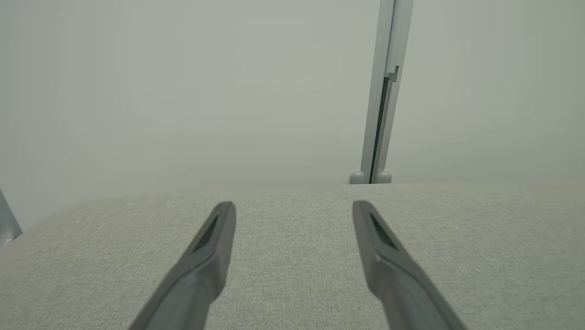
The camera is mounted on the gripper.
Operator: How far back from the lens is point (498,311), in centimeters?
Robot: 22.1 centimeters
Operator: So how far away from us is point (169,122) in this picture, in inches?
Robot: 28.1 inches
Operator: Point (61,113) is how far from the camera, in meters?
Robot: 0.693 meters
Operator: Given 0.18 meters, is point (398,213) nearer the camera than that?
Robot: no
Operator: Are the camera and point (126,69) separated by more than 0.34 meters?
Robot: yes
